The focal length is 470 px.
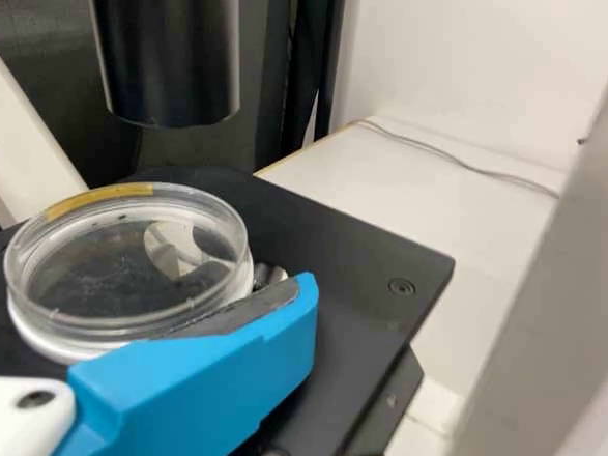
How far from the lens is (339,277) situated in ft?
0.719

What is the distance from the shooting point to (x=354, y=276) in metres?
0.221

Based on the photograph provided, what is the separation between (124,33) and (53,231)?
87 millimetres

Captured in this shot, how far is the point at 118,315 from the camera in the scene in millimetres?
166

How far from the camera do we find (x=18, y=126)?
0.736 ft

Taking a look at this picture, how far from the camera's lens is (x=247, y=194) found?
26.8 cm

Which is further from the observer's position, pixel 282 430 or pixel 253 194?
pixel 253 194

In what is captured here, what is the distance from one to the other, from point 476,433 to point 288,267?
10.5 centimetres

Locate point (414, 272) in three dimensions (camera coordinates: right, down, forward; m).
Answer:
(0.054, 0.021, 0.226)

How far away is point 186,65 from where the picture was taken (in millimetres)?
151

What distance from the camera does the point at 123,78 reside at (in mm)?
153

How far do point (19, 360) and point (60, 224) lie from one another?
0.187ft

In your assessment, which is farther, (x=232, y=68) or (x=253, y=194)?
(x=253, y=194)

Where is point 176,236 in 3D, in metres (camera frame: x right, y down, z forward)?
(-0.056, 0.004, 0.204)

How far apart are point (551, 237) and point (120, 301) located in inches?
5.57

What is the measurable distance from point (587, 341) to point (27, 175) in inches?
9.21

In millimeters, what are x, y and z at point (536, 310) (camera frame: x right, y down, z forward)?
(60, 21, 122)

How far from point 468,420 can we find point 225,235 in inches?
4.63

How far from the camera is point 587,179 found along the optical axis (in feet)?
0.336

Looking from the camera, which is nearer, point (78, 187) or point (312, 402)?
point (312, 402)

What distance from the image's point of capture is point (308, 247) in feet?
0.770
